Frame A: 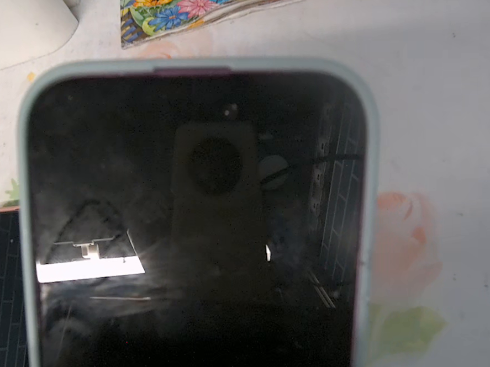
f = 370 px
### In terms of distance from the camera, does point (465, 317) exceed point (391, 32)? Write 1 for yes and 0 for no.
0

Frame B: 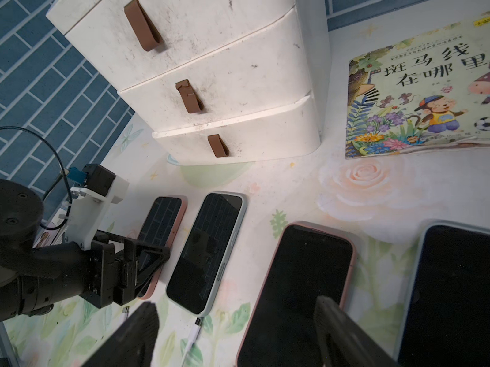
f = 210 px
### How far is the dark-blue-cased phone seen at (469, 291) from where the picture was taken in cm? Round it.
Approx. 16 centimeters

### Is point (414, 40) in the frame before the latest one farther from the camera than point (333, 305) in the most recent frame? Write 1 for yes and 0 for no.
1

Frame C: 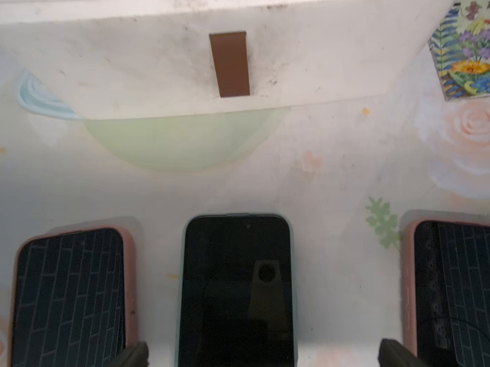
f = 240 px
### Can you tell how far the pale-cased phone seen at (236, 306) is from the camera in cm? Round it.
Approx. 15 centimeters

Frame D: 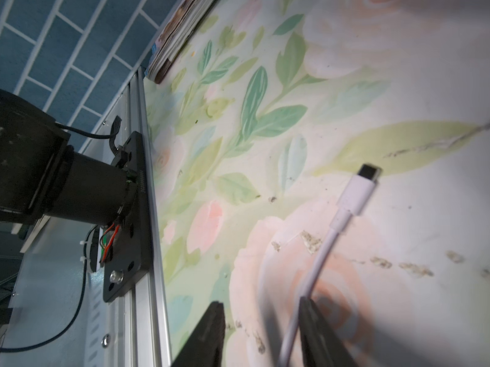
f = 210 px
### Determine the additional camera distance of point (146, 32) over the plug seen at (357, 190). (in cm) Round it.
Approx. 32 centimeters

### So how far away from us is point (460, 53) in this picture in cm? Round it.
Approx. 9 centimeters

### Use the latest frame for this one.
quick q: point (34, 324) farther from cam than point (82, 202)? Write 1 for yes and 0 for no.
1

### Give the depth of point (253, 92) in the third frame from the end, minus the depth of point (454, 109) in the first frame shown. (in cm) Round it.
4 centimeters

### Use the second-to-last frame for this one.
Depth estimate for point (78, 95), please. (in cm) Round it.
Approx. 18 centimeters

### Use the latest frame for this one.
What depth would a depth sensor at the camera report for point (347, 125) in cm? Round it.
Approx. 11 centimeters

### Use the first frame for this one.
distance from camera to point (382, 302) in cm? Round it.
Approx. 17 centimeters

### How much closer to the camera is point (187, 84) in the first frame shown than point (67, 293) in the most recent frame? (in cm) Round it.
22 centimeters

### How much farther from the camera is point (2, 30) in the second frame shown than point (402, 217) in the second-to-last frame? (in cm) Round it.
28 centimeters

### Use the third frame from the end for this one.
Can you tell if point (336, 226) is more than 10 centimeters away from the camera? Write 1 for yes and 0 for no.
1

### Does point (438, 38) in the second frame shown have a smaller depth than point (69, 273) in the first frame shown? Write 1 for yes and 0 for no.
0

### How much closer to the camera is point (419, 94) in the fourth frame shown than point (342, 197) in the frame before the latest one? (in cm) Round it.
7 centimeters

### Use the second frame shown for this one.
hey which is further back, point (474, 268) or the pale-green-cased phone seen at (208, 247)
The pale-green-cased phone seen at (208, 247)

